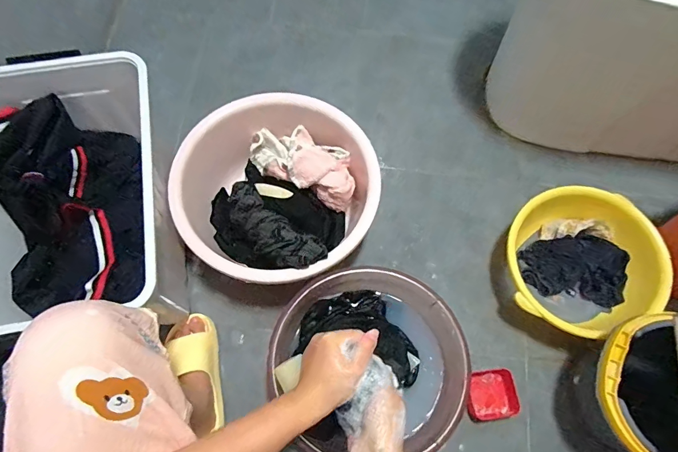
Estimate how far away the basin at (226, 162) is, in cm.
79.7
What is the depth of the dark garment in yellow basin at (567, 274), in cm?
82.9
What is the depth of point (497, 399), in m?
0.76
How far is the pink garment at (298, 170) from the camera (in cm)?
81.6
